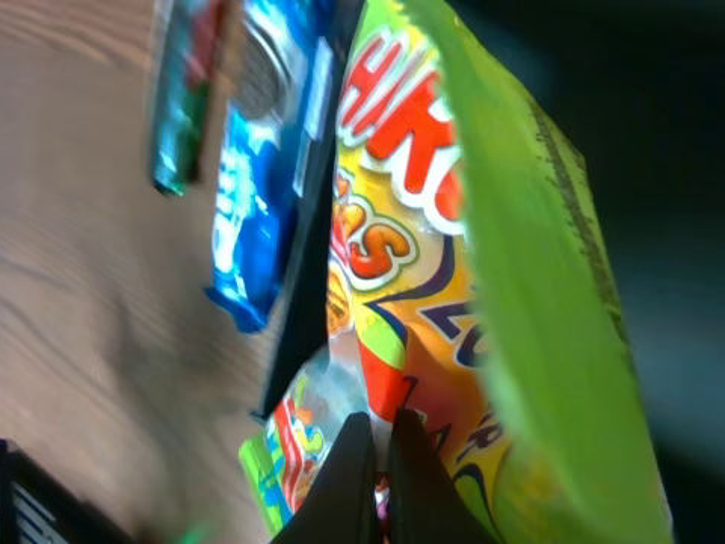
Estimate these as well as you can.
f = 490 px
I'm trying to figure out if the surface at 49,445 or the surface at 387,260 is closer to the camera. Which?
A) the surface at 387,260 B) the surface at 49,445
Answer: A
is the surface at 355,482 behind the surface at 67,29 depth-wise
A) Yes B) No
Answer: B
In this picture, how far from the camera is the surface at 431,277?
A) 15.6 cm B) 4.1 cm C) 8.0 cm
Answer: C
